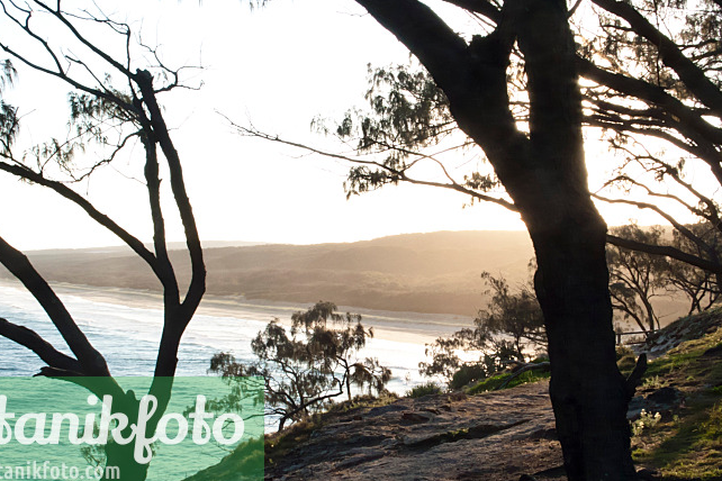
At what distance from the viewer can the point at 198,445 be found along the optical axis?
1098 inches

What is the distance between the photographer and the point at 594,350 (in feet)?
13.3

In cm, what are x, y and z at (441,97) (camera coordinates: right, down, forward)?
(107, -188, 1044)

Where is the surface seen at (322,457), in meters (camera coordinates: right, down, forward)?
(-0.43, 2.41, 8.65)

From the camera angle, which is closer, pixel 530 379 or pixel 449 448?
pixel 449 448

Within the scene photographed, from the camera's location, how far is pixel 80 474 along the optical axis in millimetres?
19335

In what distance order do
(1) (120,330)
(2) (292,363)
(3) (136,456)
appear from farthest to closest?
(1) (120,330) → (2) (292,363) → (3) (136,456)

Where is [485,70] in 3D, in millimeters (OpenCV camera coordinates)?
(663, -904, 4209)

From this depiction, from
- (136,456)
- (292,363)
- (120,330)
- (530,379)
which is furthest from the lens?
(120,330)

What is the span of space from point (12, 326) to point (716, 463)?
6293 millimetres

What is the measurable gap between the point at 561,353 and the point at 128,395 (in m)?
5.43

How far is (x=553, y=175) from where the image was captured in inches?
163

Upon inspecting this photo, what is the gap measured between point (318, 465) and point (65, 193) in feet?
12.8

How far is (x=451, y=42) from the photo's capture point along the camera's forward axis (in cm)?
430

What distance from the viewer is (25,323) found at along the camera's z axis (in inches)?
2189

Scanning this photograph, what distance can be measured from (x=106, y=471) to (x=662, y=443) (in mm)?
5460

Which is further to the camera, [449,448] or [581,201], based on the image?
[449,448]

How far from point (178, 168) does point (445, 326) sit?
153 feet

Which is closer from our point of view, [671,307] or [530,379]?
[530,379]

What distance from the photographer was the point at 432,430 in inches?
331

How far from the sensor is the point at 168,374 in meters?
8.42

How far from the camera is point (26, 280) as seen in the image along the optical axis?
8008mm

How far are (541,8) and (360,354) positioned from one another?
35863mm
